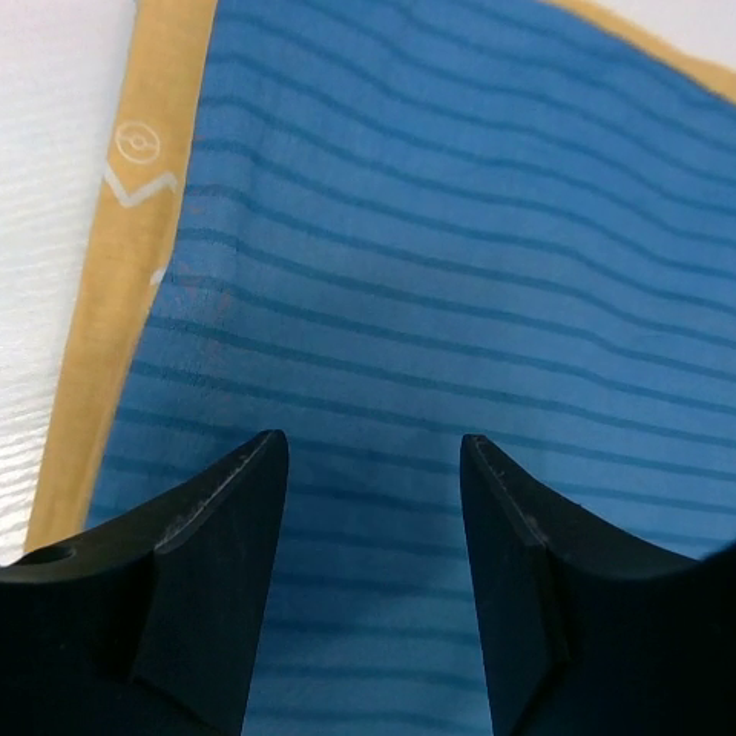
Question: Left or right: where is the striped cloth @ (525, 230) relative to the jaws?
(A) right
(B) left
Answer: A

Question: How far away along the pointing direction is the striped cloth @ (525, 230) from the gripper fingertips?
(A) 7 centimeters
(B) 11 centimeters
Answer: A

